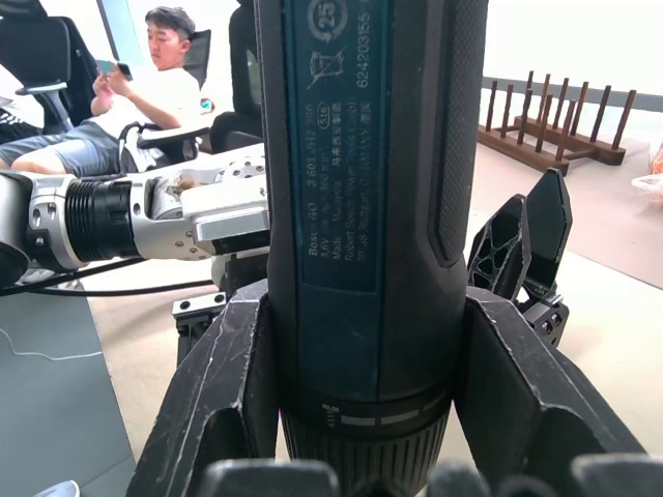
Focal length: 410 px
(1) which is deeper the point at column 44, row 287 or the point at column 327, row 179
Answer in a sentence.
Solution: The point at column 44, row 287 lies farther out.
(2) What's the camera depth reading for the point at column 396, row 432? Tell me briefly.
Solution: Approximately 75 mm.
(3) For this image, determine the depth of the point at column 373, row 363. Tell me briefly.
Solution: Approximately 70 mm.
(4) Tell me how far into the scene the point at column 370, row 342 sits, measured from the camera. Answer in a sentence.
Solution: I'd say 69 mm.
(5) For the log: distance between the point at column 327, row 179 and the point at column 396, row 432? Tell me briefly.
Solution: Roughly 48 mm.
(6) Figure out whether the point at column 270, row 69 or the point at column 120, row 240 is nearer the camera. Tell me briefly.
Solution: The point at column 270, row 69, I think.
